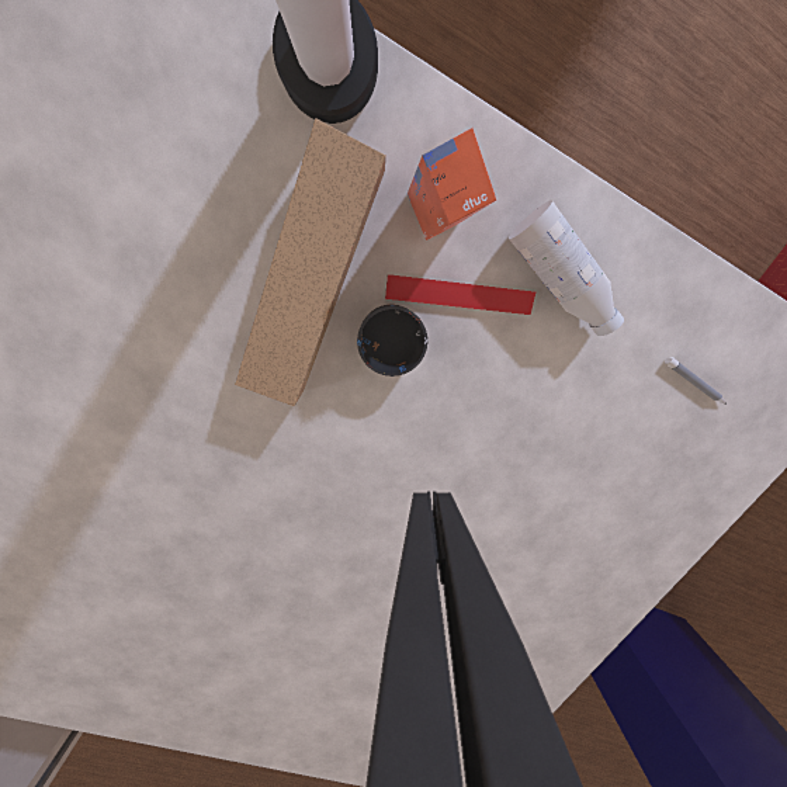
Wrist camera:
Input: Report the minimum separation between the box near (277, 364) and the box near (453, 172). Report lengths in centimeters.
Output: about 2.8cm
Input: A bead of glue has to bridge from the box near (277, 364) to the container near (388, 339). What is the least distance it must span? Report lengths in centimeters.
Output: about 3.4cm
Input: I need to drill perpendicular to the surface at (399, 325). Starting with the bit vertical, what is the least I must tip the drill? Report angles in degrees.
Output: about 0 degrees
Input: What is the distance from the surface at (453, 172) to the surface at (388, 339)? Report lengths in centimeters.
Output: about 18.5cm
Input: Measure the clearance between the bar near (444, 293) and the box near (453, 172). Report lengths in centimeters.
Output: about 3.8cm
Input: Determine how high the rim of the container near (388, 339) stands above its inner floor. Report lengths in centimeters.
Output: about 3.5cm
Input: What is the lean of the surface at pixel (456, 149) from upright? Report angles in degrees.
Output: about 90 degrees
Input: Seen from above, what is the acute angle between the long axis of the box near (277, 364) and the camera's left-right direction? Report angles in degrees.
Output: about 66 degrees
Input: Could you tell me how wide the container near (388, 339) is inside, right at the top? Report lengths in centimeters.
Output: about 6.8cm
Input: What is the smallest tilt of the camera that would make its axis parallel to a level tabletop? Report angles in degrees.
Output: about 70 degrees
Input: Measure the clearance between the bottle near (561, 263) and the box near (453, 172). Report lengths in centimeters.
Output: about 5.1cm
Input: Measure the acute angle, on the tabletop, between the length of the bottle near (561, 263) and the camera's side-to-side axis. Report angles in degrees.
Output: about 45 degrees
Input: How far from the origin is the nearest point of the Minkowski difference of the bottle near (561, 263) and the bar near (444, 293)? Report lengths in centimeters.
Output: about 1.2cm
